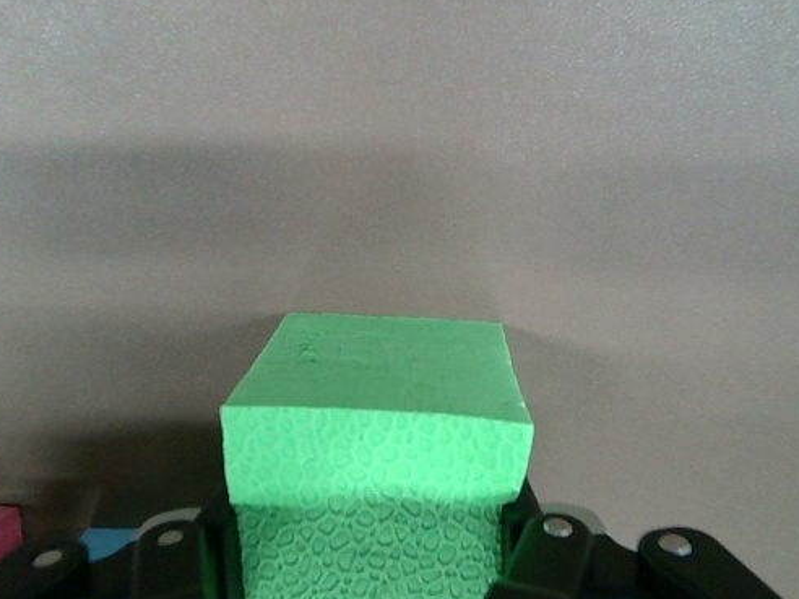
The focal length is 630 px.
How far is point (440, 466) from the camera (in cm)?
11.9
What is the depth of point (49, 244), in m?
0.174
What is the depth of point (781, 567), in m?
0.188
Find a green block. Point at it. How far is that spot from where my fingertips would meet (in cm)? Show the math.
Where the fingertips would meet: at (380, 469), depth ≈ 16.4 cm
Green block: at (379, 432), depth ≈ 11.8 cm
Ahead = object depth − fingertip depth = 11.8 − 16.4 = -4.6 cm
Right of the fingertips ≈ 0.3 cm
Down from the fingertips ≈ -2.4 cm
Total distance = √(ahead² + right² + down²) = √((-4.6)² + 0.3² + (-2.4)²) = 5.2 cm
